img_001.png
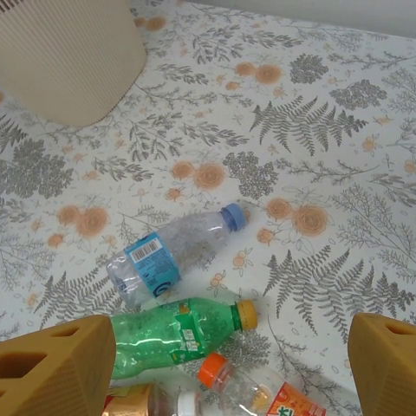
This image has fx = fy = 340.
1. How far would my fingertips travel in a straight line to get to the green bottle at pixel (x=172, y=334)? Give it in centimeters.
The gap from the gripper tips to the green bottle at pixel (x=172, y=334) is around 25.5 centimetres.
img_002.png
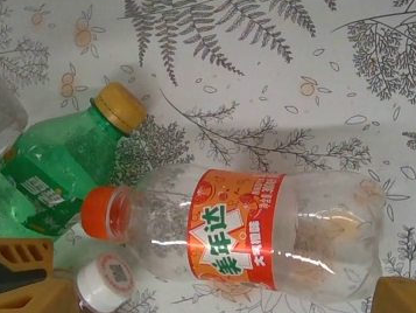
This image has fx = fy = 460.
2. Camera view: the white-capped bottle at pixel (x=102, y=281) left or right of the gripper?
Relative to my fingers, the white-capped bottle at pixel (x=102, y=281) is on my left.
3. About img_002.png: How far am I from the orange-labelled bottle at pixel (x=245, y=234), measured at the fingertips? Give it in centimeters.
The Euclidean distance from the gripper fingertips to the orange-labelled bottle at pixel (x=245, y=234) is 11.5 centimetres.
